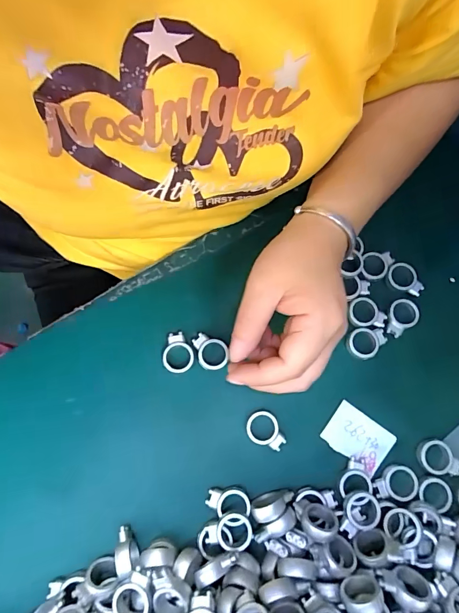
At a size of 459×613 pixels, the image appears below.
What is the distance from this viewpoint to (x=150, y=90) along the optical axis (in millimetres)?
194

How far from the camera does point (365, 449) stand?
311 mm

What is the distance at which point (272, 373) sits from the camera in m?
0.229

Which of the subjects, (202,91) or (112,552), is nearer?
(202,91)

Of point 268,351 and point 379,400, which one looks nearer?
point 268,351

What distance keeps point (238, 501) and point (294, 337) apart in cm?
15.0

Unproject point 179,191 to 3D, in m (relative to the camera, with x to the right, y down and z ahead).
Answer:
(-0.033, -0.077, 0.254)

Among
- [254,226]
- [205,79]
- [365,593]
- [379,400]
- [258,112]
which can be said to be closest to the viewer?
[205,79]

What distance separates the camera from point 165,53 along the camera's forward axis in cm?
18.4

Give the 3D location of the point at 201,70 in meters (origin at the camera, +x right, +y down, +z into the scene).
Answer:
(-0.014, -0.120, 0.193)

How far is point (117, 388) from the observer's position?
1.061ft

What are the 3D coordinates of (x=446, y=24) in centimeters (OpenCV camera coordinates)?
(12.6, -16.3, 21.9)

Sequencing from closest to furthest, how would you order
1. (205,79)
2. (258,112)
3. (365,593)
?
(205,79) → (258,112) → (365,593)

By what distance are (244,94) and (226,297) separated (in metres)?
0.169

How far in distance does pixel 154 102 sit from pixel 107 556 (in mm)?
310

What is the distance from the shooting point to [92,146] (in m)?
0.216

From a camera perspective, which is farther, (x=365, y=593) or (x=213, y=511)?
(x=213, y=511)

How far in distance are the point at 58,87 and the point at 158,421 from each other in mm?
245

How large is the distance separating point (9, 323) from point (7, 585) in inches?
33.58

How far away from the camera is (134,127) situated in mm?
198

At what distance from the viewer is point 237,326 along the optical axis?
249 millimetres

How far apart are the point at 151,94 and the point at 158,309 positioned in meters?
0.183

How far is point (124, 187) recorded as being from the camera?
0.787 ft
